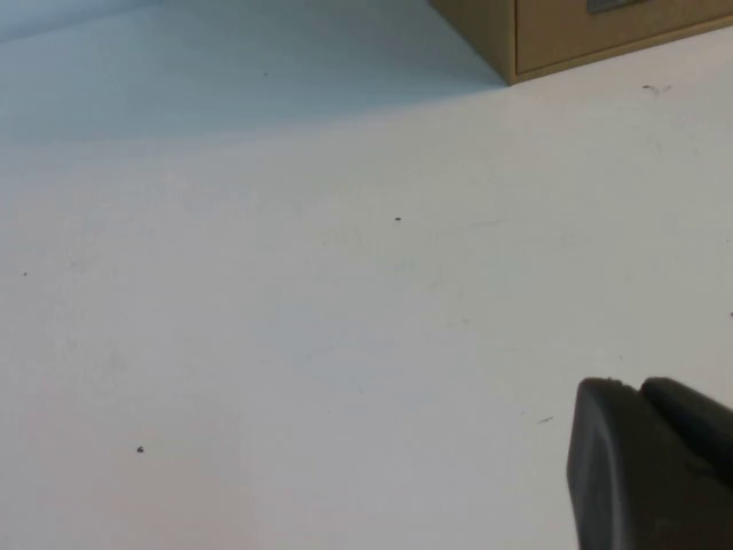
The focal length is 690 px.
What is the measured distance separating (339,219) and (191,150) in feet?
0.468

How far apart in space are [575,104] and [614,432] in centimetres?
35.6

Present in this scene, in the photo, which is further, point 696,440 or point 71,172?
point 71,172

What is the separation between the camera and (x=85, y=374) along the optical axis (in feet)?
1.070

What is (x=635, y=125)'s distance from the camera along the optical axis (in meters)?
0.392

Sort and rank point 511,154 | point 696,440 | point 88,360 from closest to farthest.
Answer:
point 696,440, point 88,360, point 511,154

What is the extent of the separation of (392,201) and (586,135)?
0.116 m

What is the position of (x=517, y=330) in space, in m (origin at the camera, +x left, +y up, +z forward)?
(-0.063, -0.021, 0.298)

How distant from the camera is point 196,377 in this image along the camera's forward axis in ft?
1.022

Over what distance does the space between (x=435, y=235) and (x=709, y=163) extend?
0.143m

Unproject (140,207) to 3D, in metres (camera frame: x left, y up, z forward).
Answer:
(0.138, 0.045, 0.423)

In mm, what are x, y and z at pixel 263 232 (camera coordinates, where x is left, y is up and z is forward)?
(58, 27, 383)

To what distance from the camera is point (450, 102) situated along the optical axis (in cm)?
44.8

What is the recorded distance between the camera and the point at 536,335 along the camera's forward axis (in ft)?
0.966

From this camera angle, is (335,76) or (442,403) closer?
(442,403)

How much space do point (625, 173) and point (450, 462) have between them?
0.626 feet

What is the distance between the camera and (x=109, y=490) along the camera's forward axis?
0.276 m

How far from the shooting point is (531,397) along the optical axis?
0.272 metres

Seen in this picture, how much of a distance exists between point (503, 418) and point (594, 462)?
0.167 meters

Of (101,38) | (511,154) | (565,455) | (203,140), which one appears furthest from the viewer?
(101,38)

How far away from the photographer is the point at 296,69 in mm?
525

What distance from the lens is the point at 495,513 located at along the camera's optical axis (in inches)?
9.47

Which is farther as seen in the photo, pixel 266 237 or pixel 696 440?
pixel 266 237
